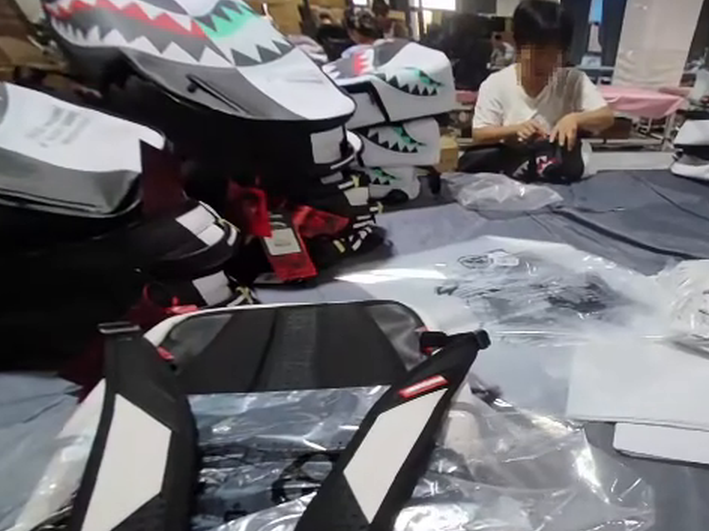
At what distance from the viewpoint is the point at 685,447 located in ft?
1.363

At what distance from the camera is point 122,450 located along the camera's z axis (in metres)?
0.430

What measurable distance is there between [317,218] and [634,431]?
2.563 ft

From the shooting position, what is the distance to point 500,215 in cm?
133.2

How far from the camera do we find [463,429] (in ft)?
1.344

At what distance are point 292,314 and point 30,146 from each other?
516 millimetres

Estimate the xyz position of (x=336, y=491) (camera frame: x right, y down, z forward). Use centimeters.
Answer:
(-2.0, 21.9, 33.9)

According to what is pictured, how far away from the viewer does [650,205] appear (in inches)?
51.06

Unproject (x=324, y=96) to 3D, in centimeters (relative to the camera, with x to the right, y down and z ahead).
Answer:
(-3.1, -38.9, 102.8)

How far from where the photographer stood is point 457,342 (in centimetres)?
52.5

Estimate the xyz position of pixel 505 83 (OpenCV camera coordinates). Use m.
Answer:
(0.542, -0.852, 1.827)

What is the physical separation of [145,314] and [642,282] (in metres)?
0.817

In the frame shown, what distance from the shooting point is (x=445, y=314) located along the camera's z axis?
2.621 ft

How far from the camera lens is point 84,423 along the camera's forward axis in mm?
503

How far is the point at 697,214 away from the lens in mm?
1197

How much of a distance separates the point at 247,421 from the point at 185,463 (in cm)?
7.2

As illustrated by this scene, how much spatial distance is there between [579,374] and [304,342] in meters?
0.356
